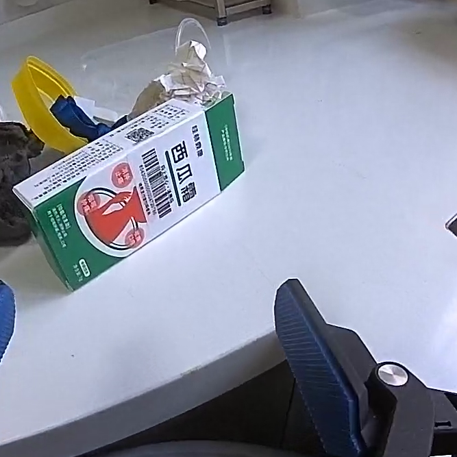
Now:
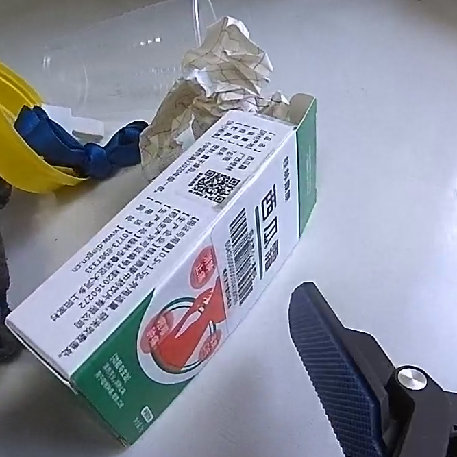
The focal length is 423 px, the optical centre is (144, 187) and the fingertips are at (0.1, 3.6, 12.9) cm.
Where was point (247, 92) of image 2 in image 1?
[193, 90]
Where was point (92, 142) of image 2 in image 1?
[103, 123]
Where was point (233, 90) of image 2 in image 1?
[183, 89]
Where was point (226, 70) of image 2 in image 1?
[185, 76]
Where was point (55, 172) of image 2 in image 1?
[74, 139]
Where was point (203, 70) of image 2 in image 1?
[169, 75]
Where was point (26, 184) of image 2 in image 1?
[55, 144]
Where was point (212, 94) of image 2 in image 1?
[169, 91]
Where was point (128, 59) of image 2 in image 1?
[146, 69]
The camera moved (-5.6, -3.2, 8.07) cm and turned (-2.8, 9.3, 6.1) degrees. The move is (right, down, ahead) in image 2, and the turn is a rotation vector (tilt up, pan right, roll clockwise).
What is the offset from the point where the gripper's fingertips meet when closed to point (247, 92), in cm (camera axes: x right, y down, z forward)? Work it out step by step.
Same point in image 1: (193, 90)
Lens distortion: small
Without the rotation = (193, 90) rotated by (2.8, -9.3, -6.1) degrees = (113, 67)
Parallax in x = 113 - 247 = -134 px
Pixels from centre = 113 - 144 = -31 px
Depth = (focal length * move right - pixels from centre * move ahead) / parallax = (423 * (-5.6) - (-31) * 8.07) / (-134) = (-2368.8 - (-250.17)) / (-134) = -2118.63 / (-134) = 15.8 cm
Right of the camera ~ 4.0 cm
Down from the camera ~ -3.7 cm
Offset = (right, down, depth) - fingertips = (4.0, -3.7, 15.8) - (0.1, 3.6, 12.9) = (3.9, -7.3, 2.9) cm
Would the fingertips close on that exact spot? no
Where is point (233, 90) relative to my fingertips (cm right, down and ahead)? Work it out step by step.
Same point in image 1: (183, 89)
Lens distortion: small
Without the rotation = (183, 89) rotated by (2.8, -9.3, -6.1) degrees = (102, 67)
Parallax in x = 102 - 233 = -131 px
Pixels from centre = 102 - 144 = -42 px
Depth = (focal length * move right - pixels from centre * move ahead) / parallax = (423 * (-5.6) - (-42) * 8.07) / (-131) = (-2368.8 - (-338.94)) / (-131) = -2029.86 / (-131) = 15.5 cm
Right of the camera ~ 3.4 cm
Down from the camera ~ -3.7 cm
Offset = (right, down, depth) - fingertips = (3.4, -3.7, 15.5) - (0.1, 3.6, 12.9) = (3.3, -7.3, 2.6) cm
Would the fingertips close on that exact spot? no
